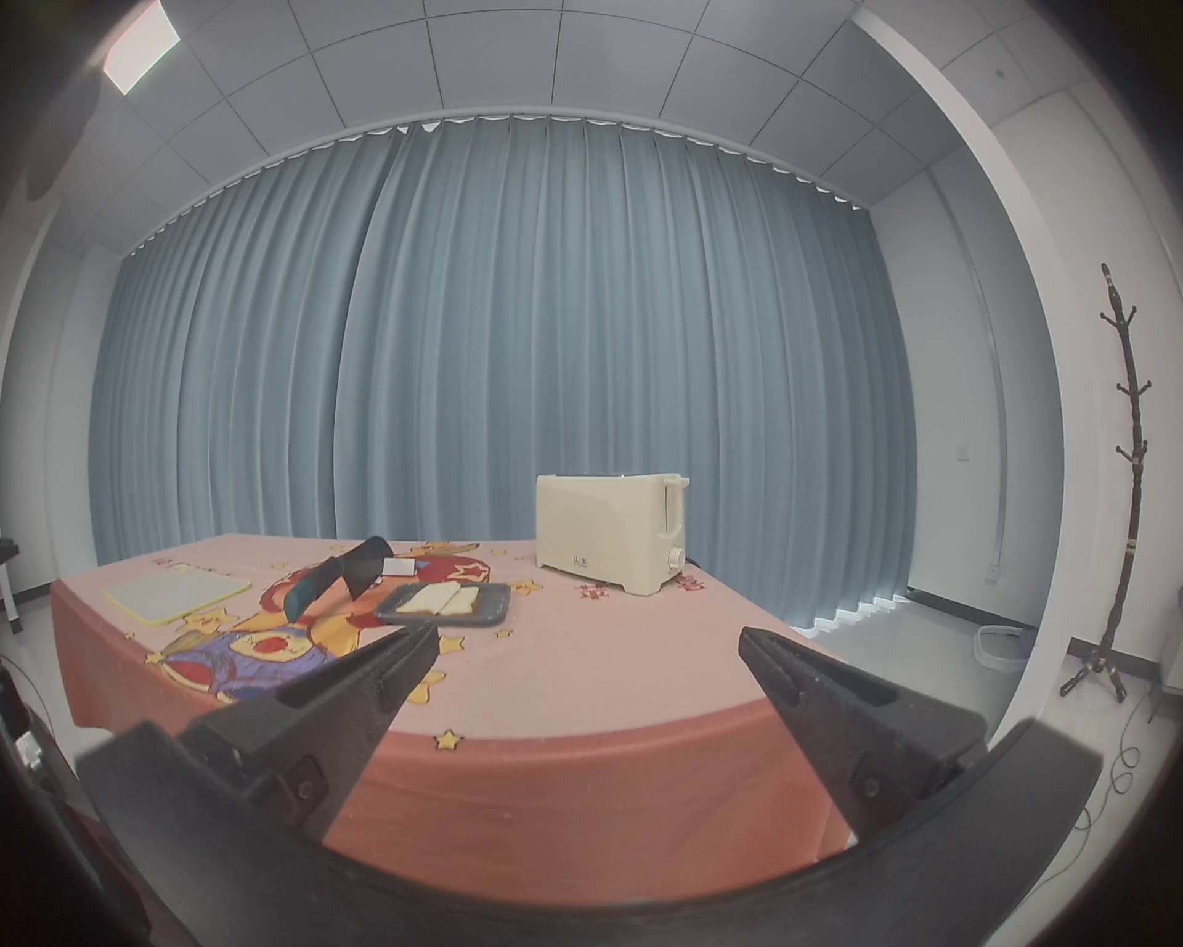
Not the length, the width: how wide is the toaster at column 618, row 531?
roughly 148mm

